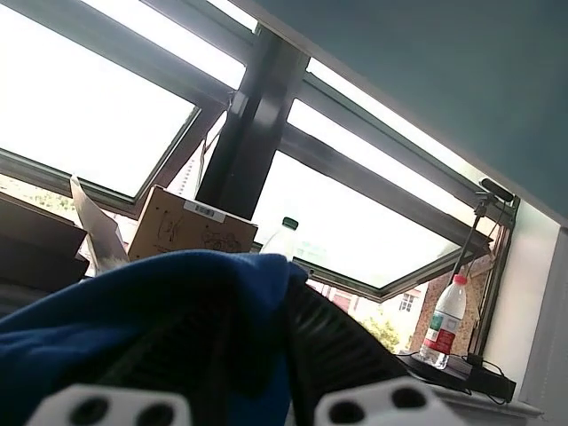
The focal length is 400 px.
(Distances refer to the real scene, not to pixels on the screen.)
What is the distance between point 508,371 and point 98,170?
4.036 feet

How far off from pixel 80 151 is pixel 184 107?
282mm

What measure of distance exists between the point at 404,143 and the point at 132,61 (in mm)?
716

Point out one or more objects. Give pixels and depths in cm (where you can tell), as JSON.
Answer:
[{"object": "bottle", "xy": [441, 324], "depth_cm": 96.5}, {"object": "large window", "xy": [98, 115]}, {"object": "cardboard box", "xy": [191, 226], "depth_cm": 71.6}]

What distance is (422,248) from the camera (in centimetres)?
147.6

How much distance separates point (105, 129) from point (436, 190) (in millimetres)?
979

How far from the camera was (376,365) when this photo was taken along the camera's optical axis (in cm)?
8.9

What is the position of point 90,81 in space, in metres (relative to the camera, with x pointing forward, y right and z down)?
(0.896, -0.419, -0.277)

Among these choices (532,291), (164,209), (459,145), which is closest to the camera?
(164,209)

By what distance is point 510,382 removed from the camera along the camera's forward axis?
1.015 m

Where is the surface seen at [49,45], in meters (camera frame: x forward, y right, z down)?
(0.833, -0.474, -0.331)

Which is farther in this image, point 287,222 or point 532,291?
point 532,291

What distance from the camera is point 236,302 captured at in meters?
0.114

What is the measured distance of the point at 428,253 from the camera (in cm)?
149.4

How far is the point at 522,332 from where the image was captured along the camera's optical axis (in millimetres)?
1118

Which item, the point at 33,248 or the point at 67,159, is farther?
the point at 67,159

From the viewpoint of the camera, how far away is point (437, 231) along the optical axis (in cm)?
131.5

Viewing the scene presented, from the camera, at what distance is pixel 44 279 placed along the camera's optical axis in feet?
1.859
